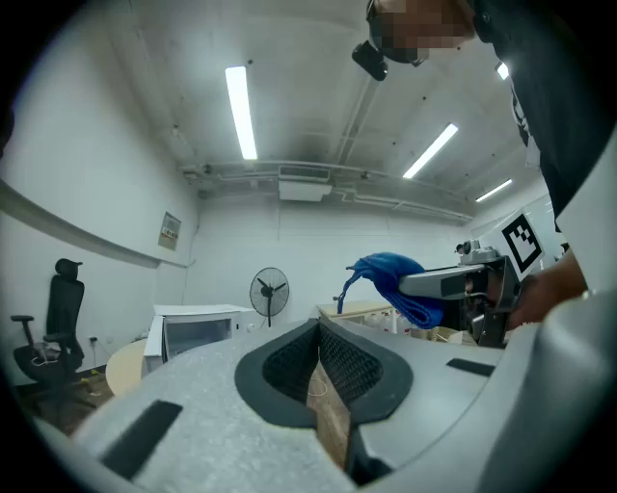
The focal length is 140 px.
The spot at <382, 176> and the spot at <343, 155> differ in depth, and the closer of them is the spot at <343, 155>.
The spot at <232, 138> and the spot at <209, 263> differ in depth, and the closer of them is the spot at <232, 138>.
The spot at <193, 288> and the spot at <437, 223> differ in depth, and the closer of them is the spot at <193, 288>.
Straight-line distance, the spot at <193, 288> to the spot at <382, 176>: 4.49m.
The spot at <287, 254> appears at a camera distance of 2.73m.
